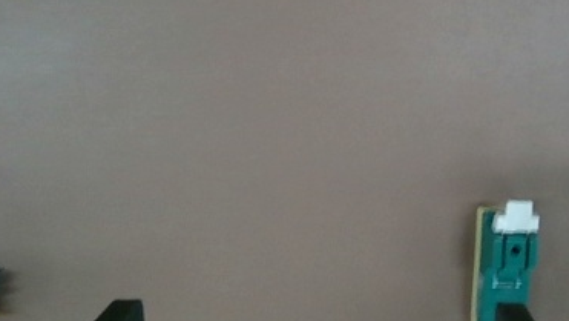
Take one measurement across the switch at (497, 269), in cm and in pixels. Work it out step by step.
Actual span: about 5.3 cm
Endpoints: (473, 268), (533, 272)
Apparent span = sqrt((533 - 473)^2 + (272 - 268)^2) = 60 px
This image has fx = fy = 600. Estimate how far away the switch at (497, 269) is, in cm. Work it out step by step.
Depth = focal length * actual span / apparent span = 600 * 5.3 / 60 = 53.0 cm
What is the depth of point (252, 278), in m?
0.547
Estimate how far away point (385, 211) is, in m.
0.561
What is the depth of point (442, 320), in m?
0.569
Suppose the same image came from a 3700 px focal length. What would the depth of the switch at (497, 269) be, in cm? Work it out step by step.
Depth = focal length * actual span / apparent span = 3700 * 5.3 / 60 = 326.8 cm
